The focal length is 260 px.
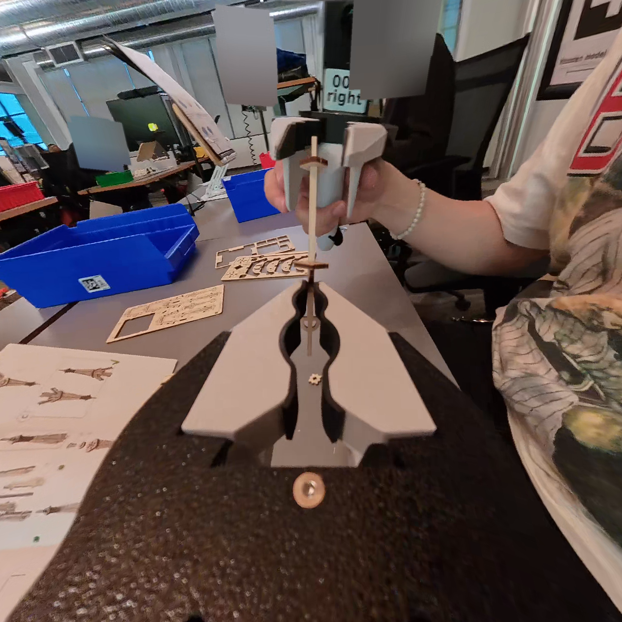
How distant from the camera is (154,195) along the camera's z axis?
4404 millimetres

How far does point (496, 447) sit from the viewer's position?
61 millimetres

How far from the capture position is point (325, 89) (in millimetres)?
237

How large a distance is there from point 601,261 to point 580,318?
49mm

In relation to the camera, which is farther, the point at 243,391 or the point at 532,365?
the point at 532,365

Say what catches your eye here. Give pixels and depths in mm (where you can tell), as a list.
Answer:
- instruction sheet [67, 404]: 248 mm
- grey table [350, 296]

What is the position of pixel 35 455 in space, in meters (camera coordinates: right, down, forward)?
(-0.220, 0.115, 0.209)

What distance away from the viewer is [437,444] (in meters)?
0.06

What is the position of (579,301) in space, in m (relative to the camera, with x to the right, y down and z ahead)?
(0.212, -0.008, 0.206)

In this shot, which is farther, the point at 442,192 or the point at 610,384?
the point at 442,192

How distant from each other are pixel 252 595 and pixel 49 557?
0.814ft

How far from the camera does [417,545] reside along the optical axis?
4.3cm

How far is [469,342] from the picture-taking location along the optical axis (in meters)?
0.34

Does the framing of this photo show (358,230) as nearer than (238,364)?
No

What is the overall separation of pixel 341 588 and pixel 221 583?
0.02 m

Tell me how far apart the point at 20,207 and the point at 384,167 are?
2.24m

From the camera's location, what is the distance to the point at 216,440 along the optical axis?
0.205 ft

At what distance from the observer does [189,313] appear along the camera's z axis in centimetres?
40.5
